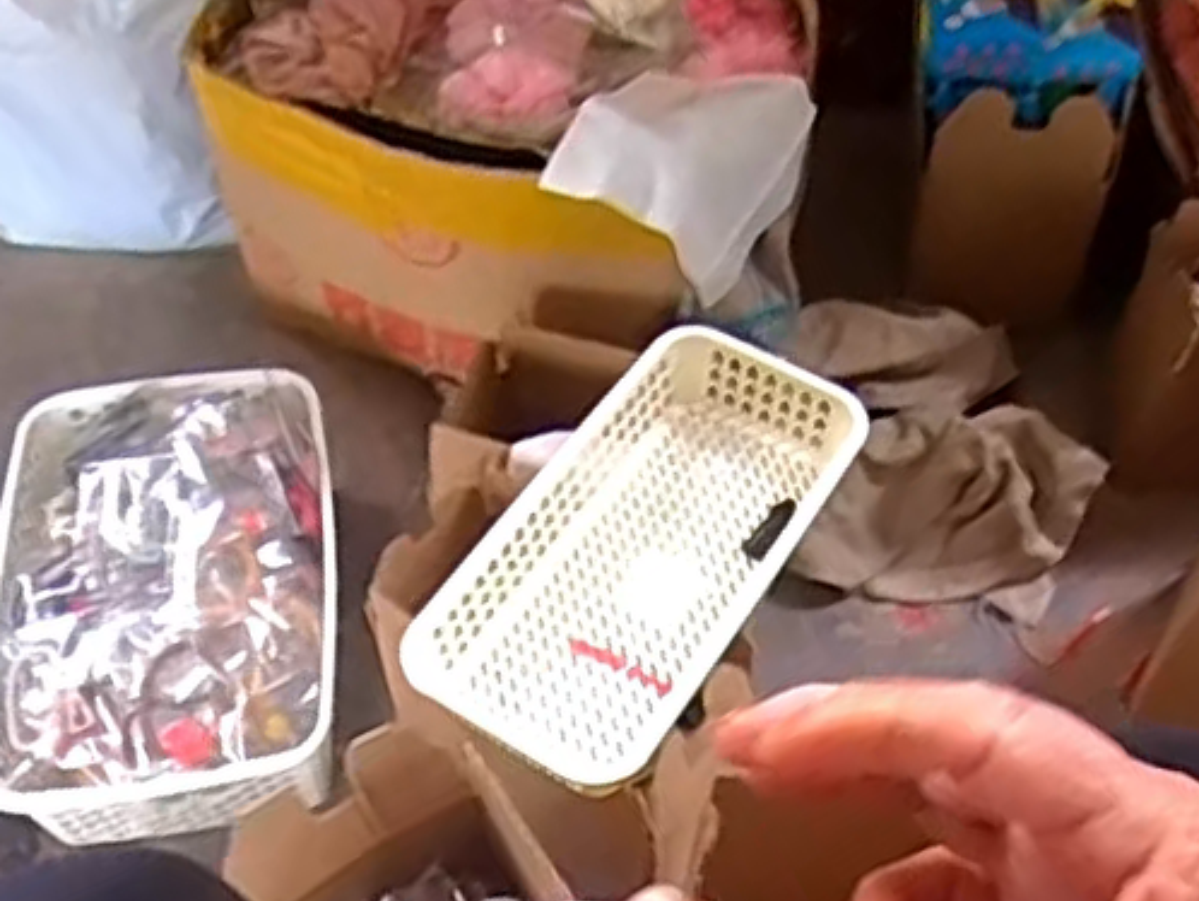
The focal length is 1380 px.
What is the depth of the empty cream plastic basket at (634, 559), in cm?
72.3
